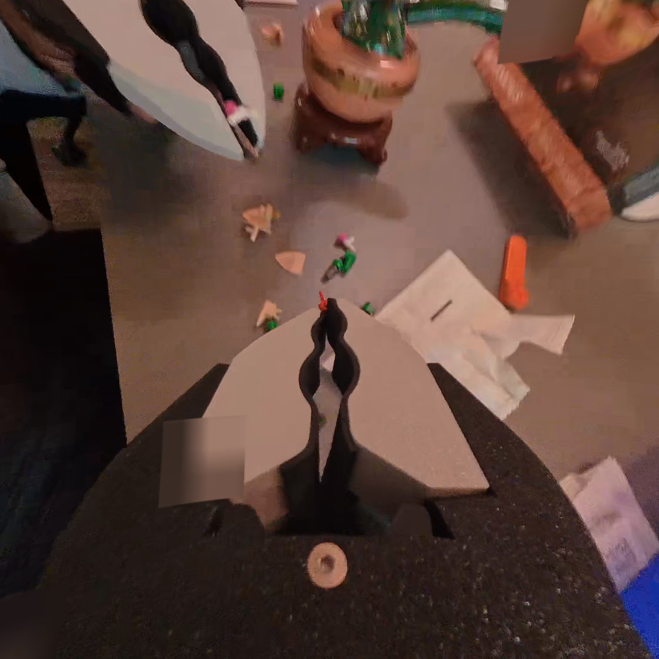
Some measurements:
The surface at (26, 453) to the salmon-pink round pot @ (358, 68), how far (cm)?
~32.7 centimeters

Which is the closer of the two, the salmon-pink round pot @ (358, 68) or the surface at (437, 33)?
the salmon-pink round pot @ (358, 68)

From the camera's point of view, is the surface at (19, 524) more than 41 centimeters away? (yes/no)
no

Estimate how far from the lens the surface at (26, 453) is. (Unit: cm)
~21.9 centimeters

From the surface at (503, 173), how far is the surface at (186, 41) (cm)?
~28.2 centimeters

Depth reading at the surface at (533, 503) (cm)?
~6.0 centimeters

